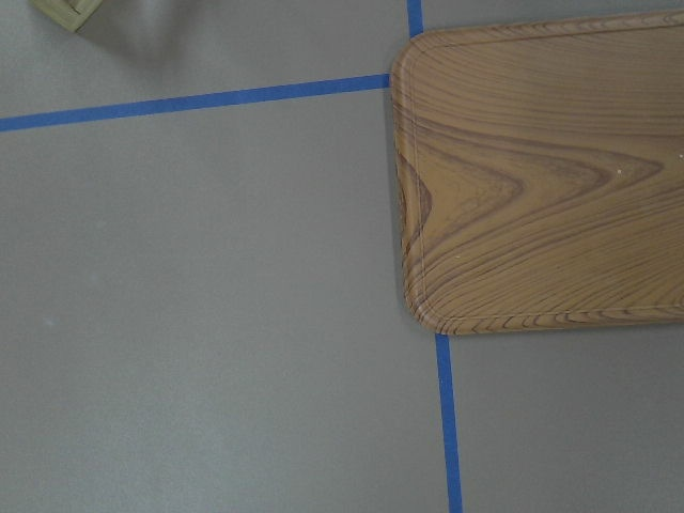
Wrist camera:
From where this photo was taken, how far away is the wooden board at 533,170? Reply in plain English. The wooden board at 533,170 is at a depth of 35.1cm.
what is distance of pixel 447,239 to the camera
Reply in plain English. The z-distance from the camera to pixel 447,239 is 35.9cm.
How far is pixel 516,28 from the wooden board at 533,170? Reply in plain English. The distance separating pixel 516,28 and the wooden board at 533,170 is roughly 10.0cm.
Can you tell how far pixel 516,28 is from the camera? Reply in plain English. Pixel 516,28 appears at a camera distance of 34.7cm.
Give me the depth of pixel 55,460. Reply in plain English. From the lens, pixel 55,460 is about 40.1cm away.
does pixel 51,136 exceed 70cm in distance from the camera No.
